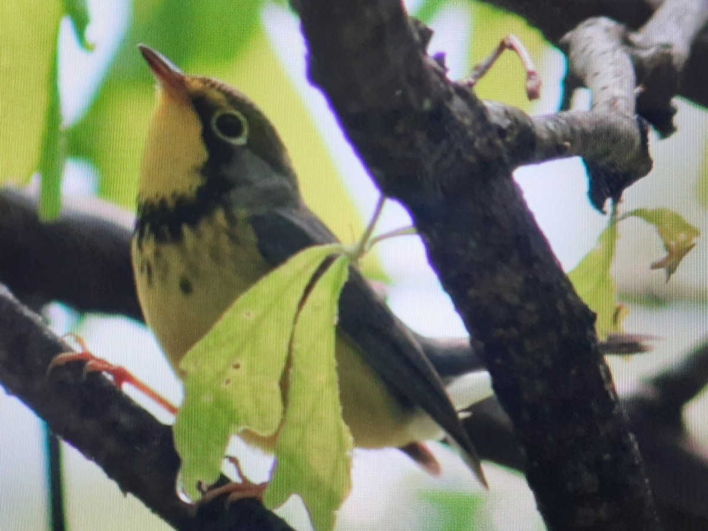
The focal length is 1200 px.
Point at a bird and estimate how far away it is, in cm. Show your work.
Position in the image: (248, 236)
Edge pixels: (142, 45), (482, 484)
Apparent span = √((482 − 142)² + (484 − 45)²) = 555 px
True span ≈ 10.6 cm
Depth = focal length × true span ÷ apparent span = 1200 × 10.6 ÷ 555 = 22.9 cm
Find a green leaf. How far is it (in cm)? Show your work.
Position in the image: (240, 368)
Edge pixels: (183, 482), (312, 247)
Apparent span = √((312 − 183)² + (482 − 247)²) = 268 px
True span ≈ 3.9 cm
Depth = focal length × true span ÷ apparent span = 1200 × 3.9 ÷ 268 = 17.5 cm
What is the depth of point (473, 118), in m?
0.173
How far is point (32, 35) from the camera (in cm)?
18.9
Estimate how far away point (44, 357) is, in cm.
19.8
